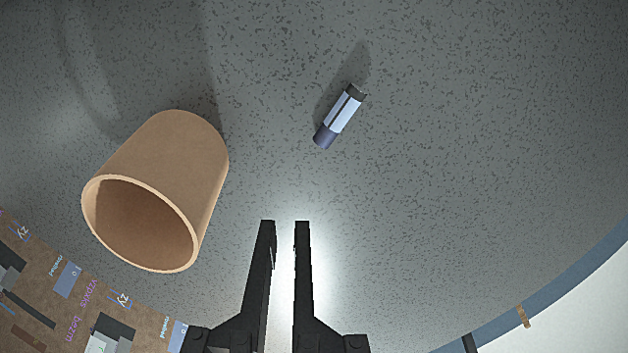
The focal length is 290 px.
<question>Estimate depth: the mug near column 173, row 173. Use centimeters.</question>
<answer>15 cm</answer>
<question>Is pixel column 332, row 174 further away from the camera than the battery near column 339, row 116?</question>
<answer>yes</answer>
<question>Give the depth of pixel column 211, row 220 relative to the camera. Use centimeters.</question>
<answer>26 cm</answer>
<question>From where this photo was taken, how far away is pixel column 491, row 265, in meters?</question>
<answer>0.33 m</answer>
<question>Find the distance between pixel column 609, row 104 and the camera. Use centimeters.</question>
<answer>19 cm</answer>
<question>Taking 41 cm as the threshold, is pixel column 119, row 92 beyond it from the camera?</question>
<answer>no</answer>
